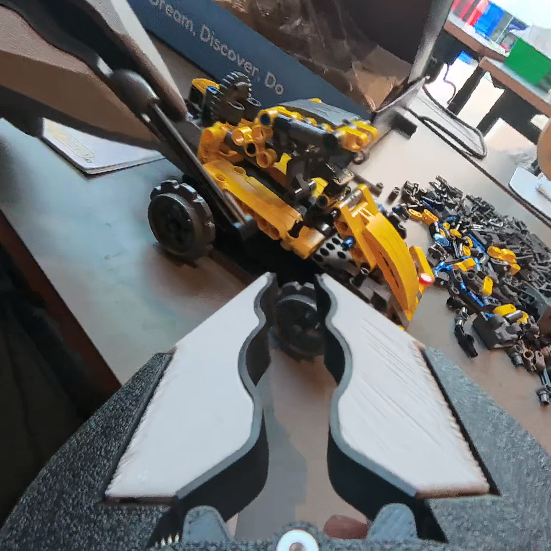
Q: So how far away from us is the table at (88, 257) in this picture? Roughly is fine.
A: Approximately 19 cm
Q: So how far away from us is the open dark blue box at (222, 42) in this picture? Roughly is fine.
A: Approximately 36 cm
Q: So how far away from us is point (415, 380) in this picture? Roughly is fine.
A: Approximately 8 cm
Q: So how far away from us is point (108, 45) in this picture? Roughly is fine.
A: Approximately 13 cm
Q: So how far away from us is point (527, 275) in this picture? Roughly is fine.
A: Approximately 35 cm
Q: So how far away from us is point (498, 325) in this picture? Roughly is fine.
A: Approximately 25 cm
